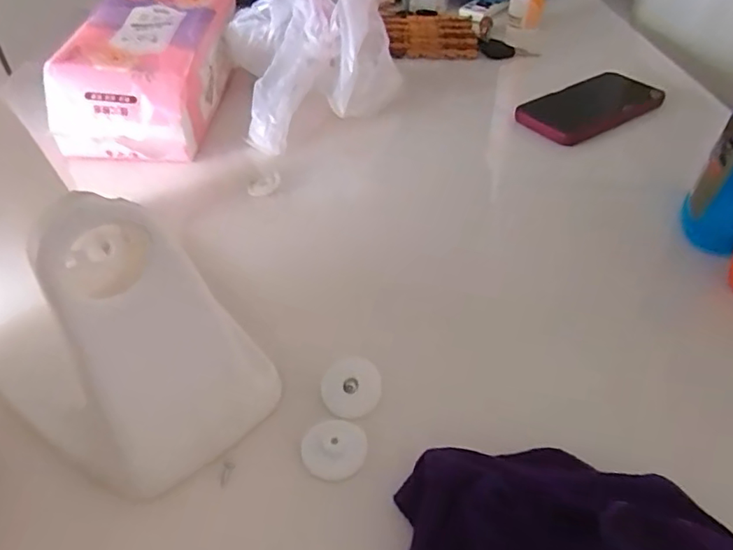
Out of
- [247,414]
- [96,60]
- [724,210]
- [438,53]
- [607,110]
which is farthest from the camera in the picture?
[438,53]

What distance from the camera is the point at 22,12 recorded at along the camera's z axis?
1.719 m

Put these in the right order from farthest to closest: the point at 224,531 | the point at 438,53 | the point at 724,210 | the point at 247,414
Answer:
the point at 438,53
the point at 724,210
the point at 247,414
the point at 224,531

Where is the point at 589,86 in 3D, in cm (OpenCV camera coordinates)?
(25.3, -21.3, 62.3)

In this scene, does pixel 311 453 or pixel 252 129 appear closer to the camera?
pixel 311 453

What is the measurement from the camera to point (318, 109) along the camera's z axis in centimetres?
59.8

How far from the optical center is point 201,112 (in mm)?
571

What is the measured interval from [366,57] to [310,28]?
67mm

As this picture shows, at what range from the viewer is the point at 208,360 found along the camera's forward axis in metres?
0.281

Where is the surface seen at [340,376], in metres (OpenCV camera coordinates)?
(-0.015, 0.061, 0.330)

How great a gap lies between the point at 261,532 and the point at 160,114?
0.389 metres

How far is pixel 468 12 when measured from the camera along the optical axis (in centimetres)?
81.5

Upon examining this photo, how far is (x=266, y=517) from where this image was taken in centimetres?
28.6

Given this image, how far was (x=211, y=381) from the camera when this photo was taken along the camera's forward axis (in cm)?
28.7

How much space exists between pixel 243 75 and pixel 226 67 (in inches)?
0.91

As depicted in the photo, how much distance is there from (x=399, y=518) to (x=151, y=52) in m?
0.474

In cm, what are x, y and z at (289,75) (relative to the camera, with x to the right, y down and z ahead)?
(-7.5, -19.4, 53.8)

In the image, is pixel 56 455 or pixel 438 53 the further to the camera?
pixel 438 53

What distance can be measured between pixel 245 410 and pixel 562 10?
32.12 inches

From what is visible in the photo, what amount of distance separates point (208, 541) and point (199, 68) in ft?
1.381

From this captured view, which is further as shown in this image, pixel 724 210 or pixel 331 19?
pixel 331 19

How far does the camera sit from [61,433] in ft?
0.984

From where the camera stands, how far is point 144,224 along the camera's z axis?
0.709 ft
